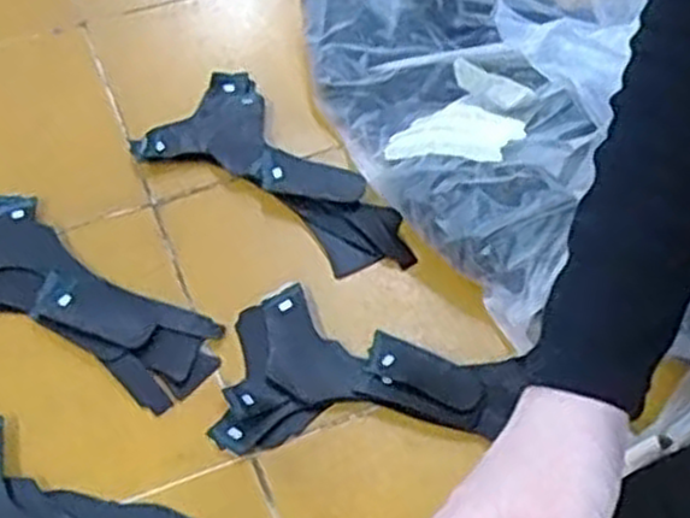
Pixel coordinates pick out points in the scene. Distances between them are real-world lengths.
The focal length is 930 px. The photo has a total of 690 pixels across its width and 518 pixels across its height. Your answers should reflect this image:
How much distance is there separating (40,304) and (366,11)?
1.027 feet

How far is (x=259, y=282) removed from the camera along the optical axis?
0.60 metres

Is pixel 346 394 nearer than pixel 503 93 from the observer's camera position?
Yes

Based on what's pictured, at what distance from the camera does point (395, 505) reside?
520 mm

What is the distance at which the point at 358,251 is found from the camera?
61.8cm

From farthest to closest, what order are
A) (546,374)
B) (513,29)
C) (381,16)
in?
(381,16) > (513,29) > (546,374)

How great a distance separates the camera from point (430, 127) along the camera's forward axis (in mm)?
622

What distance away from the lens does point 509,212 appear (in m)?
0.57

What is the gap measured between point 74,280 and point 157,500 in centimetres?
15.3

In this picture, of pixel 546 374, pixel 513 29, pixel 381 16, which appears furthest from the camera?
pixel 381 16

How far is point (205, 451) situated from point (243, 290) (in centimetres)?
10.9

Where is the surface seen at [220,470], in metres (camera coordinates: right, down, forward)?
(-0.071, 0.121, 0.531)

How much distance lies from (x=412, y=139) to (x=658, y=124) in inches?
10.03

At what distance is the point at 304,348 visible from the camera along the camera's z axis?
22.44 inches

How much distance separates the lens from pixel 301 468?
21.00 inches

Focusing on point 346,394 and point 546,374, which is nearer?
point 546,374

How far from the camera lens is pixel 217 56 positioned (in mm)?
710

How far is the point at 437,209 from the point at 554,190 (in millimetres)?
73

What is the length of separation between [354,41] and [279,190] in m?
0.13

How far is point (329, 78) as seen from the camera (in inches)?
26.49

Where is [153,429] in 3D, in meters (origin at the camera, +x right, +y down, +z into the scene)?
(-0.113, 0.100, 0.546)

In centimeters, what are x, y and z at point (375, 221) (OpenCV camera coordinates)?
(2.0, -2.5, 62.3)

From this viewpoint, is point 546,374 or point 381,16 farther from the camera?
point 381,16
